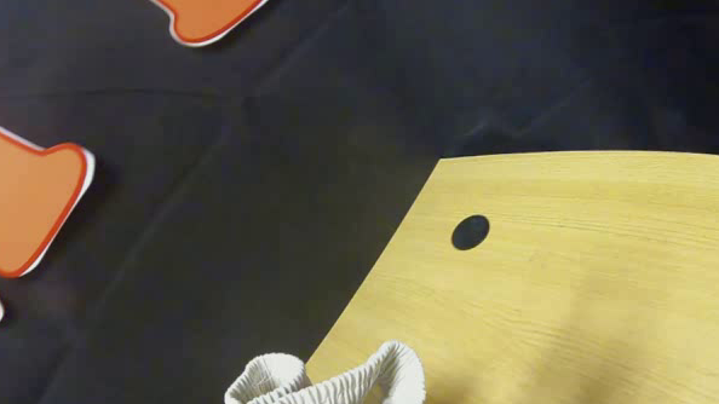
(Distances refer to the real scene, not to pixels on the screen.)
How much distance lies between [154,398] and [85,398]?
0.092 metres

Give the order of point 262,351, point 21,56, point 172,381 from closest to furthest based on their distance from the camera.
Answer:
point 21,56, point 172,381, point 262,351

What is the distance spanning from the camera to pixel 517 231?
39.7 cm

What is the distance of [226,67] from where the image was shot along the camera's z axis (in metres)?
0.389

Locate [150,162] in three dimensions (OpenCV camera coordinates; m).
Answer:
(-0.207, -0.054, 0.353)

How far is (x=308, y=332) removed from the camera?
1.642 ft

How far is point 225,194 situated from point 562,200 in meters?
0.363

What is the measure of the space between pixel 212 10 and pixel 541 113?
0.460 metres

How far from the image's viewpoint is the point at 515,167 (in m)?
0.465

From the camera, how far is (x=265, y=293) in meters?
0.452

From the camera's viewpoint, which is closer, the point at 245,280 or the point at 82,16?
the point at 82,16

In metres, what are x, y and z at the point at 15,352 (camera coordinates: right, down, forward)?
(-0.379, 0.174, 0.271)

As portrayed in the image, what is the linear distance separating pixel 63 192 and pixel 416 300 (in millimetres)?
411

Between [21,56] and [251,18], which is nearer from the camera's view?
[21,56]

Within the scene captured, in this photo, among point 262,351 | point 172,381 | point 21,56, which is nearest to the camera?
point 21,56

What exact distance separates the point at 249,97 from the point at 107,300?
302mm

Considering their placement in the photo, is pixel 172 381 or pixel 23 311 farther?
pixel 172 381

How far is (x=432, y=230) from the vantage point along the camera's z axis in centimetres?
50.7

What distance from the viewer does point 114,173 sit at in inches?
13.09

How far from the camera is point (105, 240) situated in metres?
0.333

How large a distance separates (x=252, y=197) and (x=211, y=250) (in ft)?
0.273

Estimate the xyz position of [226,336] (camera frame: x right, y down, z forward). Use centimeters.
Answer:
(-16.0, 18.7, 42.6)

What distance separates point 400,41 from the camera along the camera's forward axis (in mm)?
532
